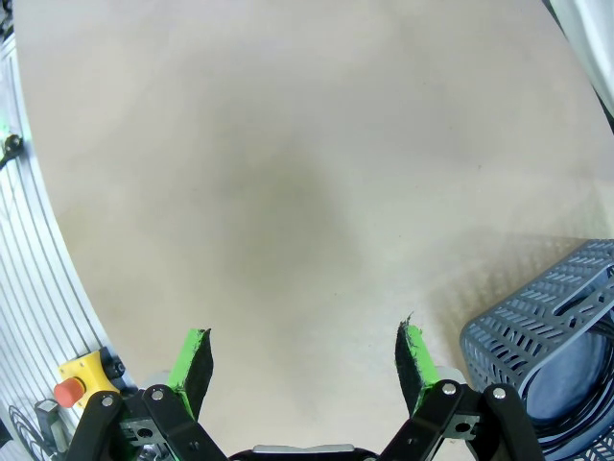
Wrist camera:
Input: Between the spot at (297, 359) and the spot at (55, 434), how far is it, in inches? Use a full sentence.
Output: The direct distance between the spot at (55, 434) and the spot at (297, 359) works out to 21 inches.
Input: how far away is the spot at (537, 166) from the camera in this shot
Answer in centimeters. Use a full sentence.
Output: The camera sees the spot at (537, 166) at a depth of 28 centimeters.
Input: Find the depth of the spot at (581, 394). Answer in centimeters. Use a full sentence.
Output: The estimated depth of the spot at (581, 394) from the camera is 29 centimeters.
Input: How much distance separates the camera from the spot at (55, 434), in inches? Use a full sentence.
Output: Relative to the camera, the spot at (55, 434) sits at a depth of 17 inches.
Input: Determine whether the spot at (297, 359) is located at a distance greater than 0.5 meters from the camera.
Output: no
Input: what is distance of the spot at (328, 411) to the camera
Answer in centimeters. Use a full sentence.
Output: The depth of the spot at (328, 411) is 30 centimeters.
